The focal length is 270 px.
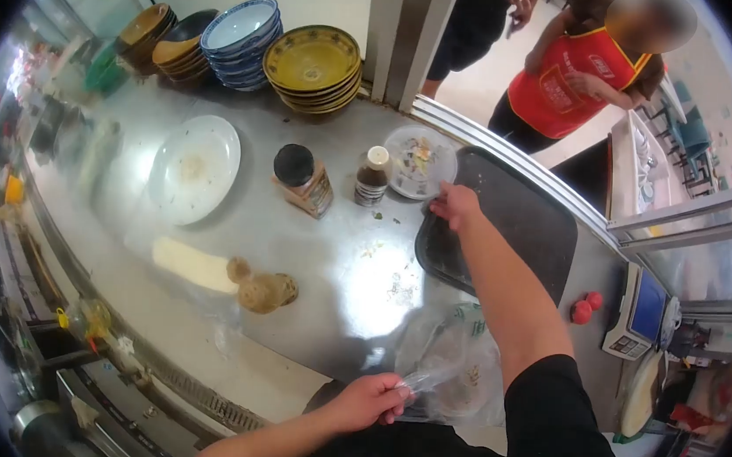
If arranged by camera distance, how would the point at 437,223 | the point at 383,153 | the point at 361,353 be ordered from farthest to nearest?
the point at 437,223 > the point at 361,353 > the point at 383,153

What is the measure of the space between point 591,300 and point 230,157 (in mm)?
1066

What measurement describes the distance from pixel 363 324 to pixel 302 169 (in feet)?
1.15

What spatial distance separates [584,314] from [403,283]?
0.55 m

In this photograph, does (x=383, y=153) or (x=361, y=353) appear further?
(x=361, y=353)

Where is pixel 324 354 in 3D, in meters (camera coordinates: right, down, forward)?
(-0.092, 0.277, 0.546)

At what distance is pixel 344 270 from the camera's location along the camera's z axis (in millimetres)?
577

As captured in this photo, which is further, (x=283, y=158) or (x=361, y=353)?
(x=361, y=353)

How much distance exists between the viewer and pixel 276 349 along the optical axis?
53.7cm

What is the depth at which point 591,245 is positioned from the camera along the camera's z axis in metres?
0.62

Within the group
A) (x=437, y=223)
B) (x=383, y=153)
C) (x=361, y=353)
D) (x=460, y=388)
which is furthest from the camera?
(x=437, y=223)

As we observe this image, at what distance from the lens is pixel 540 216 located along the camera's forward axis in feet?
1.99

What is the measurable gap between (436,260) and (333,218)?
0.820ft

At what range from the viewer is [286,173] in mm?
394

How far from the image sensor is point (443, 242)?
60.4cm

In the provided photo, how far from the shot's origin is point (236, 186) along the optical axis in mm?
567

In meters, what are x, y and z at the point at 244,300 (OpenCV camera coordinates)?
(-0.169, 0.099, 0.338)

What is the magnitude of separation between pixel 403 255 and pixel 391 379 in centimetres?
30.4

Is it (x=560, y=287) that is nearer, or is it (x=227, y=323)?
(x=227, y=323)

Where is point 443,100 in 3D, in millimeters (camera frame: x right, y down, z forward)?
(441, -732, 1368)

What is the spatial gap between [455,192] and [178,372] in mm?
1741

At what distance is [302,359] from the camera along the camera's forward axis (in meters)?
0.54

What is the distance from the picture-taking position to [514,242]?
61.6 cm
